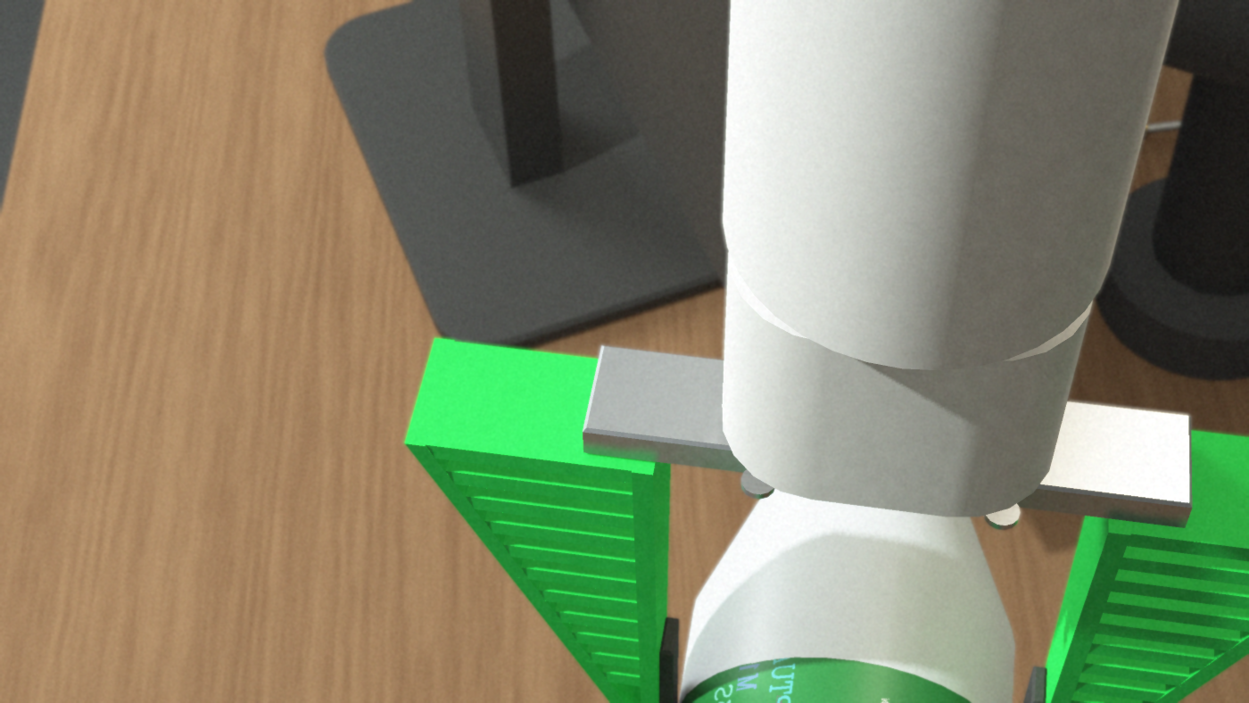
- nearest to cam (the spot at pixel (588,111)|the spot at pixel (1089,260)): The spot at pixel (1089,260).
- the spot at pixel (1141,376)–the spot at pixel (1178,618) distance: 55.7 centimeters.
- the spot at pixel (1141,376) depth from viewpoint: 84.6 centimeters.
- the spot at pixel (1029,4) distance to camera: 20.0 centimeters.
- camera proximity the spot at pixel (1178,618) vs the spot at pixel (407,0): The spot at pixel (1178,618).
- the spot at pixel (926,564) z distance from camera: 35.9 centimeters.
